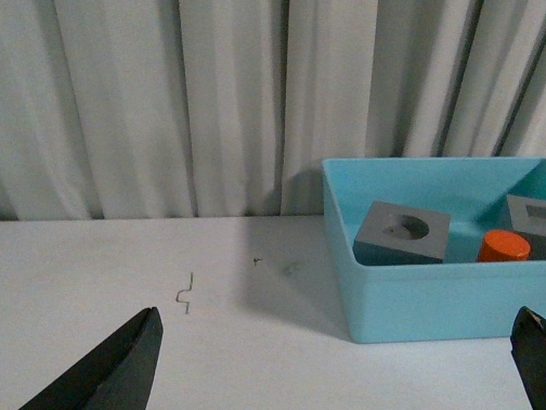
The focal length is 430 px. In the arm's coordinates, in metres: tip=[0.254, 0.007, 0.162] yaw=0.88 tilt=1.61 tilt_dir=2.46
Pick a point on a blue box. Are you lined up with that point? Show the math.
Blue box: pixel (463, 302)
Where the gripper would land if it went straight down: below the image
Gap right in the image ~ 0.158 m
Gap up in the image ~ 0.240 m
Image right, in the arm's axes = (cos(yaw), sin(yaw)) = (cos(0.88), sin(0.88)) = (0.637, 0.771)
Image up, in the arm's axes = (-sin(yaw), cos(yaw)) = (-0.771, 0.637)
Move = gap right * image right + gap up * image up = 0.158 * (0.637, 0.771) + 0.240 * (-0.771, 0.637) = (-0.084, 0.275) m
Goal = tip + move = (0.254, 0.007) + (-0.084, 0.275) = (0.170, 0.282) m
Length of the move = sqrt((-0.084)**2 + 0.275**2) = 0.288 m
Lined up (within 0.02 m)? 0.288 >= 0.02, so no
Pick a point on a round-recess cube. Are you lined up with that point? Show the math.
Round-recess cube: pixel (403, 232)
Where the gripper would land if it went straight down: below the image
Gap right in the image ~ 0.122 m
Gap up in the image ~ 0.334 m
Image right, in the arm's axes = (cos(yaw), sin(yaw)) = (cos(0.88), sin(0.88)) = (0.637, 0.771)
Image up, in the arm's axes = (-sin(yaw), cos(yaw)) = (-0.771, 0.637)
Move = gap right * image right + gap up * image up = 0.122 * (0.637, 0.771) + 0.334 * (-0.771, 0.637) = (-0.180, 0.307) m
Goal = tip + move = (0.254, 0.007) + (-0.180, 0.307) = (0.074, 0.314) m
Length of the move = sqrt((-0.180)**2 + 0.307**2) = 0.356 m
Lined up (within 0.02 m)? 0.356 >= 0.02, so no
